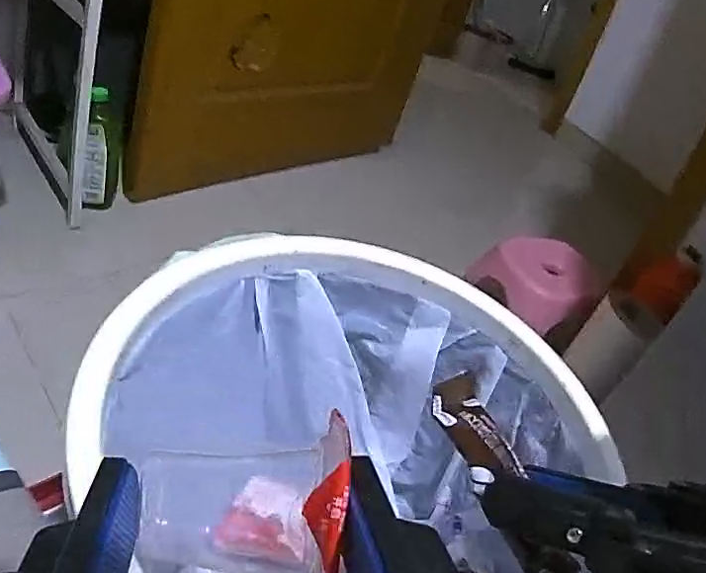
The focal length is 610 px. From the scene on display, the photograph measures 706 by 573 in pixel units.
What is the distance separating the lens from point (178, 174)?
117.1cm

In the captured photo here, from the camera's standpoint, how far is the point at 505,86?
112.06 inches

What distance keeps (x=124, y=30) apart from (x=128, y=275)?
45.9 centimetres

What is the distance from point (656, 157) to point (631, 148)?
0.372ft

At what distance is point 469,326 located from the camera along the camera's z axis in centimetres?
32.6

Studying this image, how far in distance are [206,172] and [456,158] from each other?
3.006ft

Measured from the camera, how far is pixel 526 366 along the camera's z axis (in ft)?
1.021

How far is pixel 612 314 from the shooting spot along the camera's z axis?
0.963 meters

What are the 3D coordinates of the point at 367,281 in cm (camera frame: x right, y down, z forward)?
(0.8, -0.3, 32.4)

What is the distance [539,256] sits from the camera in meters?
1.177

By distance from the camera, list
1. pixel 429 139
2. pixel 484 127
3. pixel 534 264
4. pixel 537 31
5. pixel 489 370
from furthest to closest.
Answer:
pixel 537 31
pixel 484 127
pixel 429 139
pixel 534 264
pixel 489 370

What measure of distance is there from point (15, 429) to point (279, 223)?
704 mm

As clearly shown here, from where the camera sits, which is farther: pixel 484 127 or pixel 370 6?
pixel 484 127

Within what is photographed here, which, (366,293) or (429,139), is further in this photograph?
(429,139)

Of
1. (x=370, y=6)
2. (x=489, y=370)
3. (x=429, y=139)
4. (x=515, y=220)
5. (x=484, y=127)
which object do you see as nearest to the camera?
(x=489, y=370)

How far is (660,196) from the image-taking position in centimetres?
225.8

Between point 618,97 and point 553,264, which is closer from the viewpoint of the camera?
point 553,264

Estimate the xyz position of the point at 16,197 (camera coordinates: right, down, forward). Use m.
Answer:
(-0.635, -0.180, 1.026)

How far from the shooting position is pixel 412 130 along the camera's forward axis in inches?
74.85

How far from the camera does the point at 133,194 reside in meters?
1.119

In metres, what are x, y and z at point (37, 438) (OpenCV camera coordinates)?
(-0.407, 0.199, 0.699)

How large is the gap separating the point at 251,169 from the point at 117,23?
1.494ft

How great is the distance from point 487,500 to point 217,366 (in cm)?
15.2
